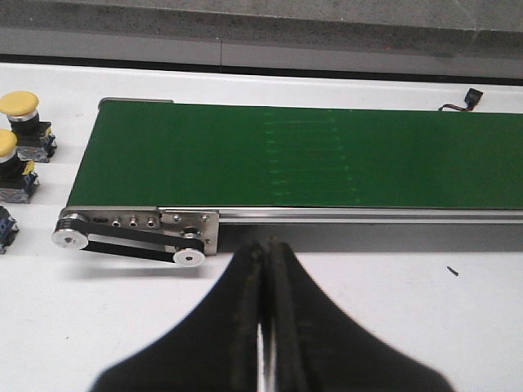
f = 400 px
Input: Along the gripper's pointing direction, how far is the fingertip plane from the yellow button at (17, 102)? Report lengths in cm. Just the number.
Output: 32.4
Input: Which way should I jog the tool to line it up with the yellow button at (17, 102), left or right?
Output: left
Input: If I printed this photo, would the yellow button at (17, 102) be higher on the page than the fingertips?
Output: yes
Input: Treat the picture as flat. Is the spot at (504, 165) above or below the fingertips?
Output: above
